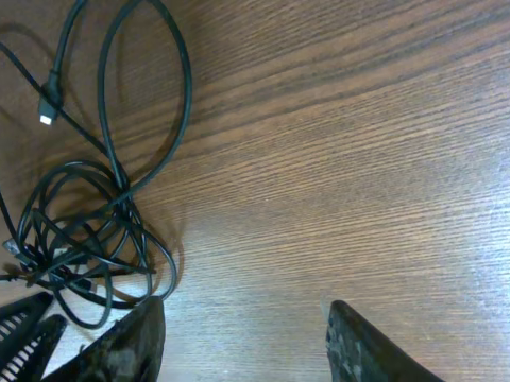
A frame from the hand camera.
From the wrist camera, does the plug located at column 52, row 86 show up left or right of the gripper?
left
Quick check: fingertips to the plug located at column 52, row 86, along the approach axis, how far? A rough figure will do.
16 centimetres
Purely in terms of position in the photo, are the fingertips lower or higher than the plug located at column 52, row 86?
lower
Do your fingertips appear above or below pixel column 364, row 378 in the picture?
above
